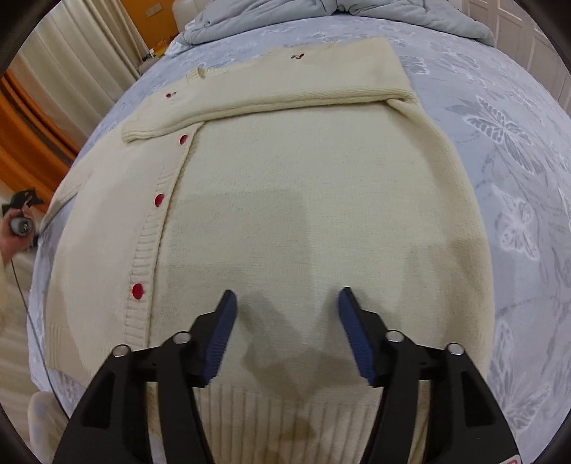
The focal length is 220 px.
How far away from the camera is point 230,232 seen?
194 mm

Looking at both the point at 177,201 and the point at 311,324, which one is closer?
the point at 311,324

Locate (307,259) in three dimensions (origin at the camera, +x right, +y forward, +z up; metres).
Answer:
(0.016, 0.171, -0.015)

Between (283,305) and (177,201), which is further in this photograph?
(177,201)

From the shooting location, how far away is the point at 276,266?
0.568 ft

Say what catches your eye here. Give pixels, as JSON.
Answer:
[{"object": "blue bedsheet", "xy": [507, 150]}]

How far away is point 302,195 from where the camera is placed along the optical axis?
0.642 ft

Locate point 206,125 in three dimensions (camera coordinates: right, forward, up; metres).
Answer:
(-0.120, 0.283, 0.171)

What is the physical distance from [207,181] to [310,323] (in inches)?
7.11

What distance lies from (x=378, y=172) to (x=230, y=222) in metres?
0.147

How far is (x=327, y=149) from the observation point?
0.700 feet

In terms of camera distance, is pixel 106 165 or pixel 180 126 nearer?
pixel 180 126

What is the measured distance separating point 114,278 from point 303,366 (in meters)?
0.241

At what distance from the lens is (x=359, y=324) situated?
0.093 meters

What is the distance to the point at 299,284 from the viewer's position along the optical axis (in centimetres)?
16.3

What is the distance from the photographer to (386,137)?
205 millimetres

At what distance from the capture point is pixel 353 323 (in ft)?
0.331

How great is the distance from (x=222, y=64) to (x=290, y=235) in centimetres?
55.5
